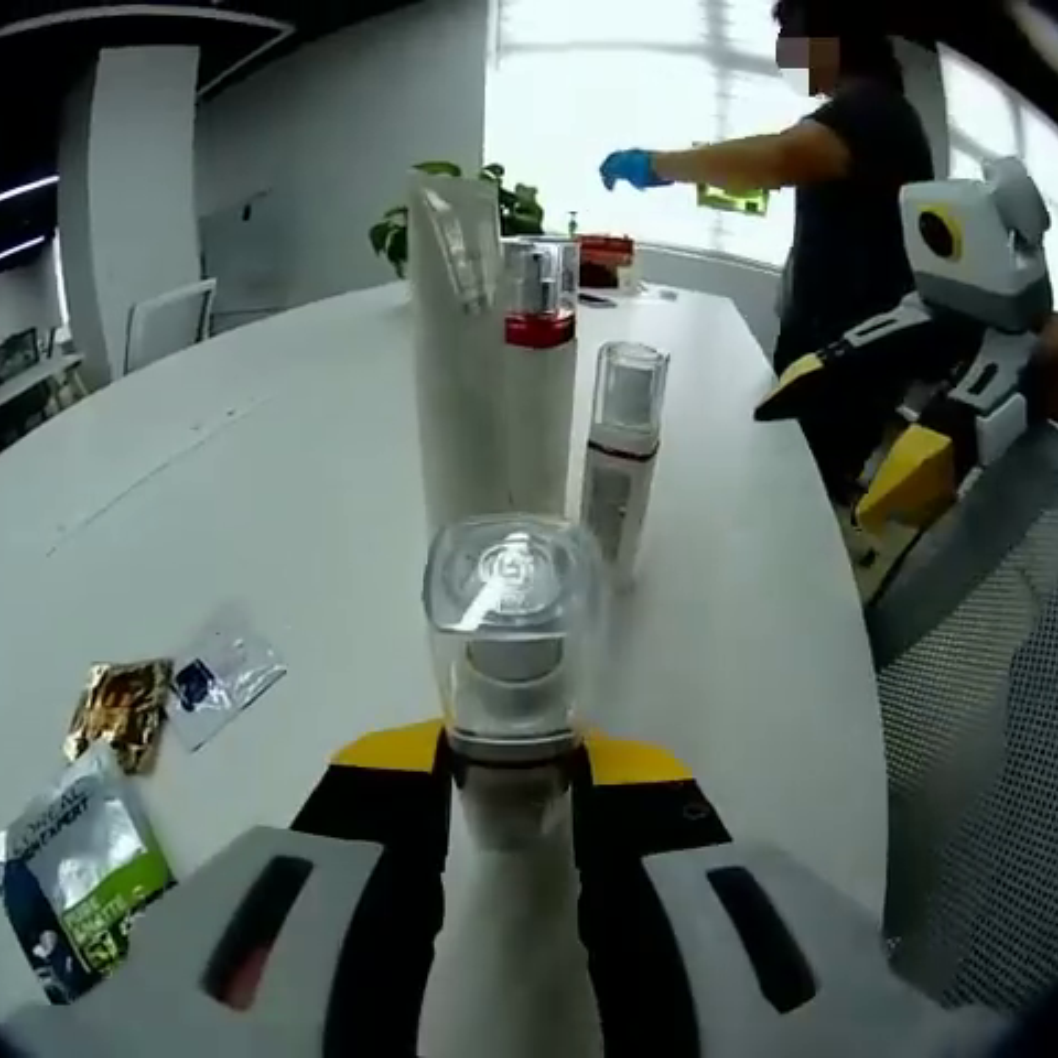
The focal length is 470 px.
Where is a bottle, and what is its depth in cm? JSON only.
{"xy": [627, 406], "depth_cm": 17.9}
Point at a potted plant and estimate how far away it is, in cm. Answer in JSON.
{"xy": [521, 214], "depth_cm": 78.8}
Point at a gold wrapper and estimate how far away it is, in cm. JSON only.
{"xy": [124, 699], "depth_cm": 16.1}
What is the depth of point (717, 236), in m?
1.82
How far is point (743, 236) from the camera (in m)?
1.77
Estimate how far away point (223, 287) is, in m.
2.71
